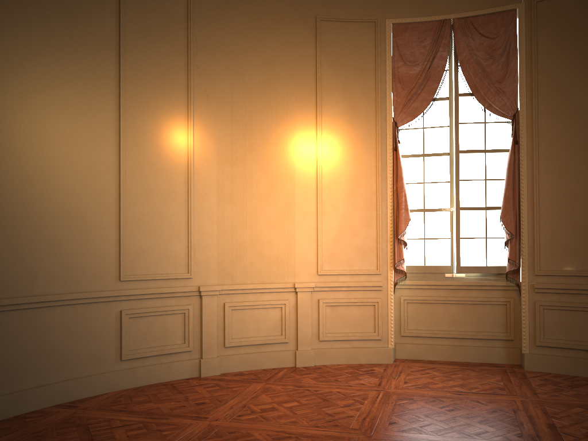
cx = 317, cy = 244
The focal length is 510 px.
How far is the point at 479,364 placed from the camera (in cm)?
546

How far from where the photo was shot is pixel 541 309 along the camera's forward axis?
5.12 meters

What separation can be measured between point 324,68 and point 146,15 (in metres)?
1.87

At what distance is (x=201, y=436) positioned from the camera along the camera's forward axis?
3375 mm

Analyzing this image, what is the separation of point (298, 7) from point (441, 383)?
4.15 m

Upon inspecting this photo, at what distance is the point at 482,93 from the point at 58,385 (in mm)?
4858

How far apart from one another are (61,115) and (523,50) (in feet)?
14.6

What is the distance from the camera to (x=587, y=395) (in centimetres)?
428

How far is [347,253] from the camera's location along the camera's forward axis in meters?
5.56

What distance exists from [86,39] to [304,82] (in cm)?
216

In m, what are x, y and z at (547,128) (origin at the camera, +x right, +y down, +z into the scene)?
(2.31, -1.16, 5.11)

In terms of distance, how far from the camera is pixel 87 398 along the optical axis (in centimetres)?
426

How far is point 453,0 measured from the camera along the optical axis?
5.49 metres

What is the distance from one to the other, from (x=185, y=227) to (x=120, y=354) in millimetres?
1312

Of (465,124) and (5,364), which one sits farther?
(465,124)

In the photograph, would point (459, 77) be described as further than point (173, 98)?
Yes

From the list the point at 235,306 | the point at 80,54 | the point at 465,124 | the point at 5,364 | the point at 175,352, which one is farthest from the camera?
the point at 465,124

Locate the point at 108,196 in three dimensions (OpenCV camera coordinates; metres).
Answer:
(-1.85, -0.42, 4.50)

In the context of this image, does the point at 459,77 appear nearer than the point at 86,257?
No

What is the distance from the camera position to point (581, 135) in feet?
16.2

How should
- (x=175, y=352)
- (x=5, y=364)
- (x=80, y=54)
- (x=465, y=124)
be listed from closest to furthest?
(x=5, y=364) → (x=80, y=54) → (x=175, y=352) → (x=465, y=124)

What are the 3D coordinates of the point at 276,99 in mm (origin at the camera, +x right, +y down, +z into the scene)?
(-437, -1537, 5421)

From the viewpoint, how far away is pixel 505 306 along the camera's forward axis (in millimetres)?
5506
